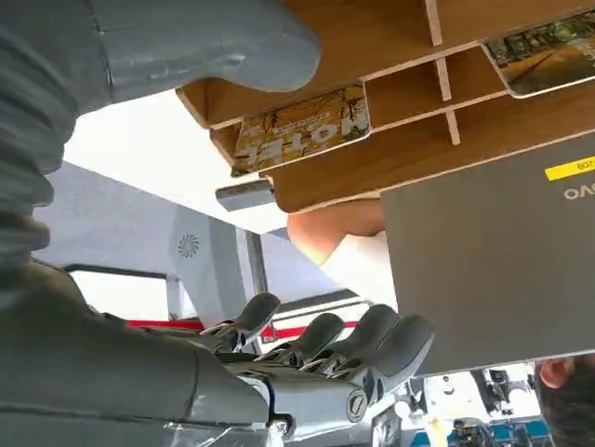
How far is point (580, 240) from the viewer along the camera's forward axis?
287 millimetres

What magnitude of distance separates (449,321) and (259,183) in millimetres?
305

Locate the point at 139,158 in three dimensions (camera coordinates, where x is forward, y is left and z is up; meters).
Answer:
(0.425, 0.161, 0.066)

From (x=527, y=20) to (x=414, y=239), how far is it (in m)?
0.232

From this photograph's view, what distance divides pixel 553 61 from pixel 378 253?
50.2 cm

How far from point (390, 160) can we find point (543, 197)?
194 mm

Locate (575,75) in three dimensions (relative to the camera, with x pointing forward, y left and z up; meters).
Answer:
(0.118, -0.086, 0.046)

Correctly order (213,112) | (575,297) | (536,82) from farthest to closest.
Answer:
(575,297), (213,112), (536,82)

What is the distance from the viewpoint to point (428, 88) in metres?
0.174

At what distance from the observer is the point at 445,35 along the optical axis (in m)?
0.149

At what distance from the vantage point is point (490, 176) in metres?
0.349

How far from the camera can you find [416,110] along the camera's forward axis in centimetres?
17.2

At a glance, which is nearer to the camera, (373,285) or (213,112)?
(213,112)

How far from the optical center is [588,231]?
28.8 cm

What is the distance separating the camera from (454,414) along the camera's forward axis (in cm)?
185.2

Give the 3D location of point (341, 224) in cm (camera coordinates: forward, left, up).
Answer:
(61.5, -6.9, -0.2)

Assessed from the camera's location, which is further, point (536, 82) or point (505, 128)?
point (505, 128)

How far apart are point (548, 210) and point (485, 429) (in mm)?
1957

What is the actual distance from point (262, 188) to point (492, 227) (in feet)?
0.960

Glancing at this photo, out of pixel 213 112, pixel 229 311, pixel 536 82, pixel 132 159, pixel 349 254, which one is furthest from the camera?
pixel 229 311

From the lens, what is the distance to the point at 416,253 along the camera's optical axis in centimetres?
34.7

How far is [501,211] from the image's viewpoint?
32.8 cm

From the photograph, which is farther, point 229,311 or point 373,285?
point 229,311
